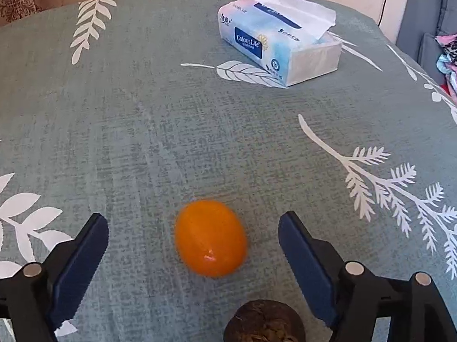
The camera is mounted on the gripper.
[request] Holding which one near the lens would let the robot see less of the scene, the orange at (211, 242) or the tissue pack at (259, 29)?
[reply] the tissue pack
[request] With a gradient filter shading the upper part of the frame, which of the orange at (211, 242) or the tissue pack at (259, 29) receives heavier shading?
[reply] the tissue pack
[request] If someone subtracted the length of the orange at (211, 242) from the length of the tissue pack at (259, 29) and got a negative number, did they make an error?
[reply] yes
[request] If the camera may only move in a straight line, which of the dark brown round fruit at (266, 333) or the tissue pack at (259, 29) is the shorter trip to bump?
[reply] the dark brown round fruit
